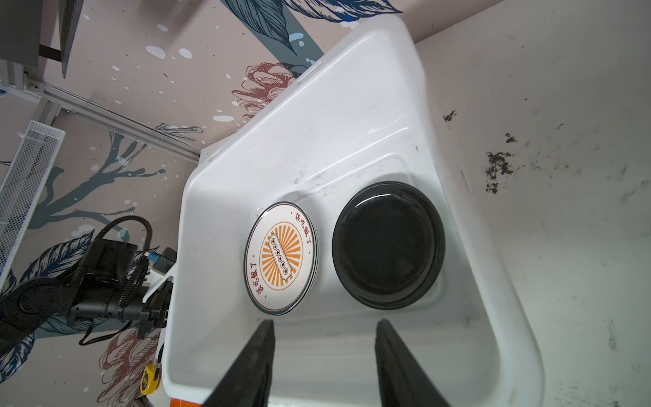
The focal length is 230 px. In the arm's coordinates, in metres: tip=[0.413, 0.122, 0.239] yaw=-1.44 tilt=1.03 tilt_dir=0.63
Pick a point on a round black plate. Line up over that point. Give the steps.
Round black plate: at (390, 236)
Where the gripper would land: (445, 309)
Offset right in the picture ≈ -0.047 m
Offset up in the picture ≈ 0.082 m
Picture right, in the arm's axes = (cos(yaw), sin(yaw)) = (cos(-1.44), sin(-1.44)) = (0.130, -0.991)
Picture up, in the arm's axes = (-sin(yaw), cos(yaw)) = (0.991, 0.130)
Move = offset right × picture right + offset up × picture up = -0.047 × (0.130, -0.991) + 0.082 × (0.991, 0.130) = (0.075, 0.057) m
New position = tip + move = (0.413, 0.122) + (0.075, 0.057) = (0.488, 0.179) m
Distance to move = √(0.075² + 0.057²) = 0.094 m
Lined up to begin with (within 0.02 m)? 0.094 ≥ 0.02, so no
